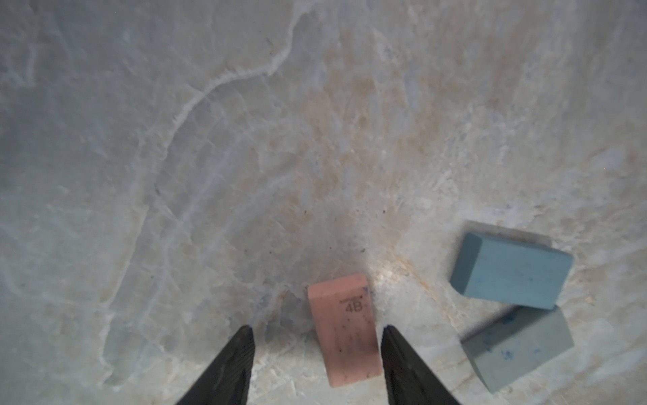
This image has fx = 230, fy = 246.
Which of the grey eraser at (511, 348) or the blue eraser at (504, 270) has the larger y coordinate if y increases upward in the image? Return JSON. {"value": "the blue eraser"}
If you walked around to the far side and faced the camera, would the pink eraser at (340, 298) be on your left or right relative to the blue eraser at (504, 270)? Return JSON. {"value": "right"}
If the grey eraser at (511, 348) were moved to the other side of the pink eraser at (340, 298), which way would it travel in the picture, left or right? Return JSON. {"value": "left"}
